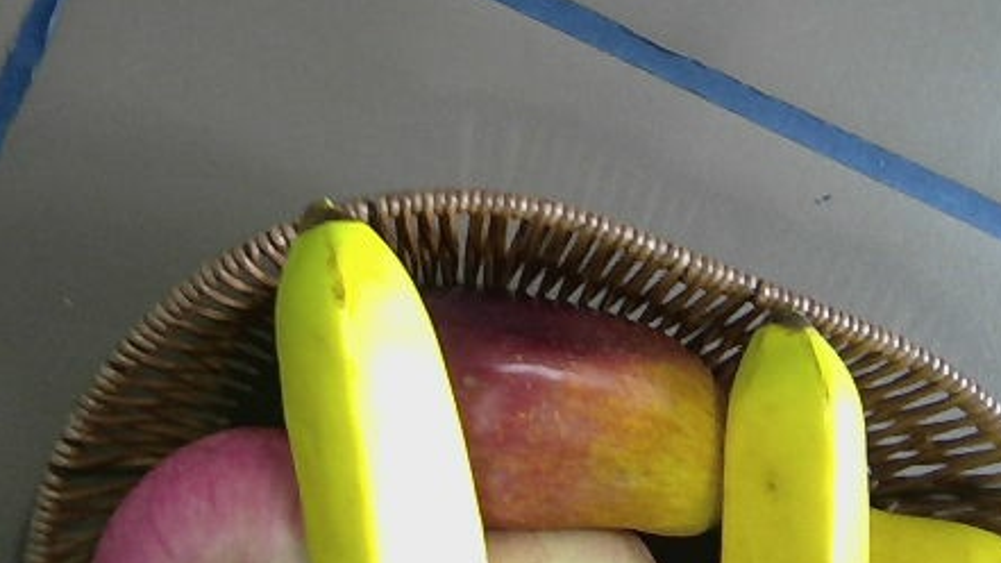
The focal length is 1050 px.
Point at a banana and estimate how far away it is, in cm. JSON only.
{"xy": [793, 491], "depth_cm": 25.8}
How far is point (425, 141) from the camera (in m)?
0.33
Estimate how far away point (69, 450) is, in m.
0.28
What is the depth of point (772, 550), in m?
0.26
